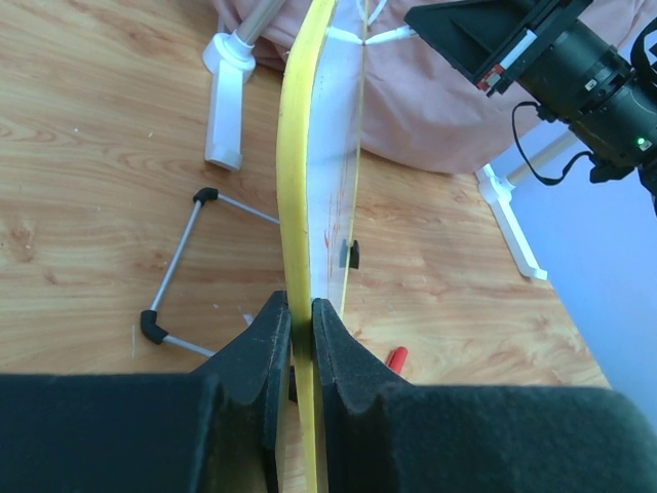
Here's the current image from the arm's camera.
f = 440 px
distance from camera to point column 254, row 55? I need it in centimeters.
Point column 254, row 55 sits about 53.9 cm away.
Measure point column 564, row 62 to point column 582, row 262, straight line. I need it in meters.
Close to 0.595 m.
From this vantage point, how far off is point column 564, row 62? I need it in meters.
Close to 0.327 m.
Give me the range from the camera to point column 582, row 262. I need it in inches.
Its depth is about 32.4 in.
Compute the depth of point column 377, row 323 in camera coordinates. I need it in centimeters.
I'd say 45.1 cm.
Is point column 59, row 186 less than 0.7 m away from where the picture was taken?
Yes.
